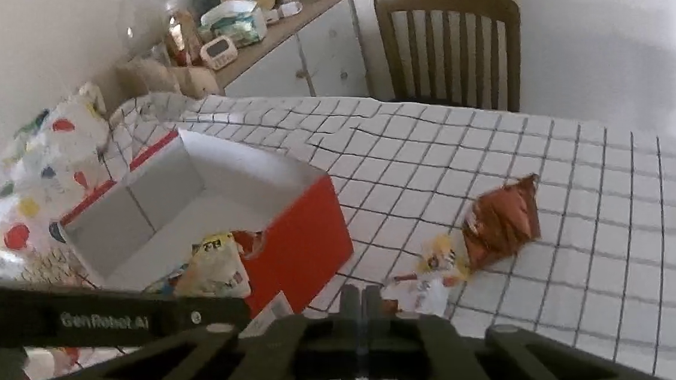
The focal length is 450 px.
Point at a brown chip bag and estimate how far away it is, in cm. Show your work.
Pixel: (503, 218)
Endpoints: (491, 190), (516, 252)
Size in the image = sqrt((516 - 491)^2 + (252 - 190)^2) = 67 px
True size ≈ 6.1 cm
Depth = focal length * true size / size in the image = 450 * 6.1 / 67 = 41.0 cm
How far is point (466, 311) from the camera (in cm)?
37.6
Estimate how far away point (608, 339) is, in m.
0.317
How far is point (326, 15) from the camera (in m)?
1.134
